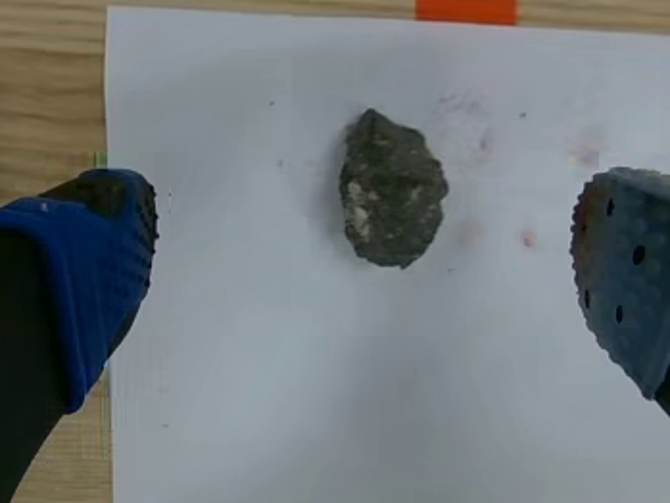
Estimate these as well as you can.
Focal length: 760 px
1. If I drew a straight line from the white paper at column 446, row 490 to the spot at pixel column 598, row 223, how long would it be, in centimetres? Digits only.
10
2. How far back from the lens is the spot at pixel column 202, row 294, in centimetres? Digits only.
17
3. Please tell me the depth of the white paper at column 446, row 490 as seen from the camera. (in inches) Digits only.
7
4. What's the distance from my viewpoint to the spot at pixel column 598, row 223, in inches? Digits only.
5
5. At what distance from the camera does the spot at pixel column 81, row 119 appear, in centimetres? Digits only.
15
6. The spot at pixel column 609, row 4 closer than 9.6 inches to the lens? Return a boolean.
True
